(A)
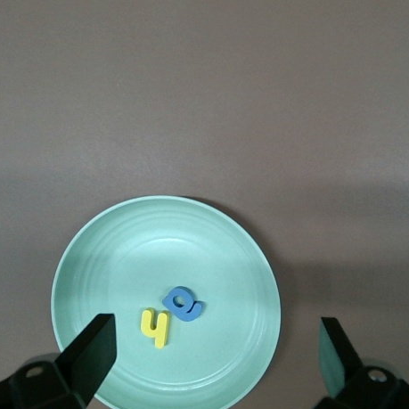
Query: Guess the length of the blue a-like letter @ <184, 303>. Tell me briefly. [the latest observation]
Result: The physical length of the blue a-like letter @ <184, 303> comes to roughly 3.4 cm.
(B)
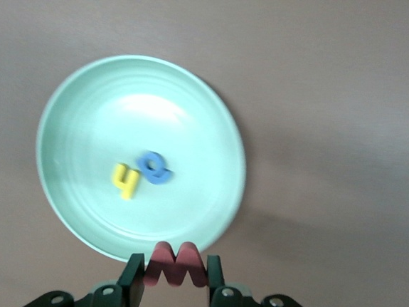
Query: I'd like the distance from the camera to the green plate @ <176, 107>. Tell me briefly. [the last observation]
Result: The distance between the lens and the green plate @ <176, 107> is 25.5 cm.
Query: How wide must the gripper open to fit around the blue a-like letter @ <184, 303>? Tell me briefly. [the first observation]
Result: The blue a-like letter @ <184, 303> has a width of 2.4 cm.
